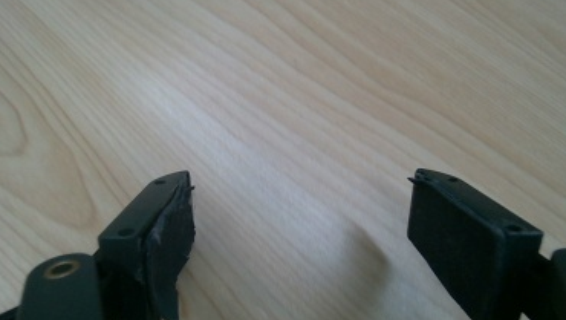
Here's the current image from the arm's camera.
Prompt: Quick one: the spot at (314, 198) or the spot at (263, 314), which is farther out from the camera?
Response: The spot at (314, 198)

Prompt: Of the spot at (540, 127) and the spot at (237, 155), which lies nearer to the camera?
Response: The spot at (237, 155)

Prompt: Checking: how far is the spot at (393, 163) from my camera right now?
Response: 13.6 cm

Prompt: camera to the spot at (326, 225) distance pls
Response: 11.8 cm

Prompt: How far does the spot at (540, 127) sit from the spot at (393, 163)?
Response: 8.3 cm

Prompt: What's the camera's distance to the spot at (201, 161)?
Response: 12.2 cm

